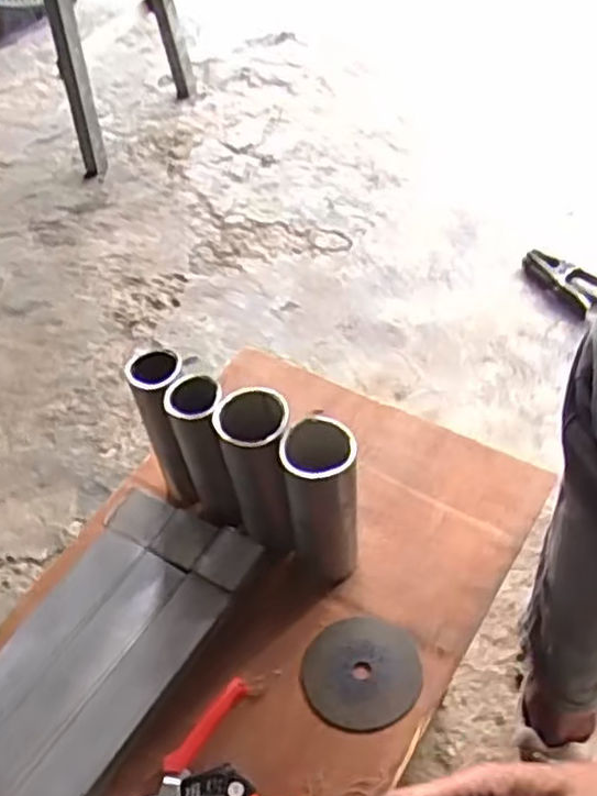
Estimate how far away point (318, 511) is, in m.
0.638
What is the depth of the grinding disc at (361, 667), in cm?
65.5
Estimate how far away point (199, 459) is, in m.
0.679
